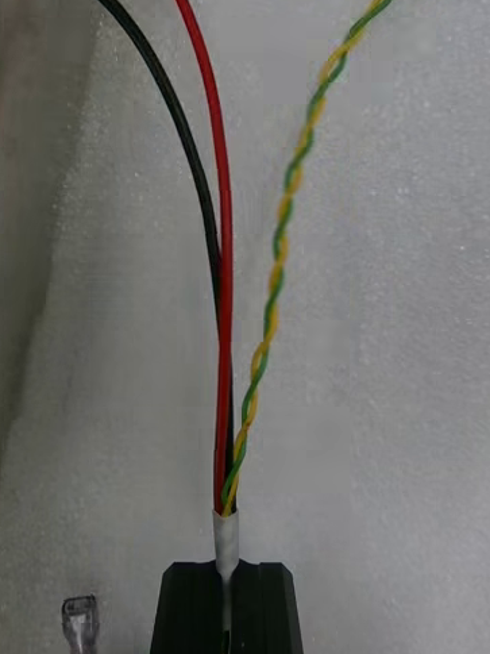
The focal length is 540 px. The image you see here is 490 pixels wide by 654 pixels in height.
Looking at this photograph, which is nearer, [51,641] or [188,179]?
[188,179]

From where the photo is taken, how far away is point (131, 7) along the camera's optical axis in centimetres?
9.0

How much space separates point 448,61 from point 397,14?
0.46 inches

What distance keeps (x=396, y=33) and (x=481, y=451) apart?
0.080 m

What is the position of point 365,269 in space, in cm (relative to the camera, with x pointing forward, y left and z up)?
(10.0, -2.2, 1.1)

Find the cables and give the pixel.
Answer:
(223, 293)

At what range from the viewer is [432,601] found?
0.390 feet

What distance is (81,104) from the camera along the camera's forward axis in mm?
94

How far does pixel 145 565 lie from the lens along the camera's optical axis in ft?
0.396

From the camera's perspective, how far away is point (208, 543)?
118mm

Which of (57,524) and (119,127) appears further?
(57,524)

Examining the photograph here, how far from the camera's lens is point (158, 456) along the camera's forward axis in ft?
0.372

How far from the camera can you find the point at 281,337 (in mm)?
105

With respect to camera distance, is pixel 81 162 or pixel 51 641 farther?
pixel 51 641

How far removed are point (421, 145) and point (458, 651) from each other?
0.111 meters

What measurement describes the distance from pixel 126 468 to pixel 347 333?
5.5 centimetres

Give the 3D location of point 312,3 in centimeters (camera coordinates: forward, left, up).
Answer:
(8.8, -1.1, 5.4)

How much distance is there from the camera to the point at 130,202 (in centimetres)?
9.9
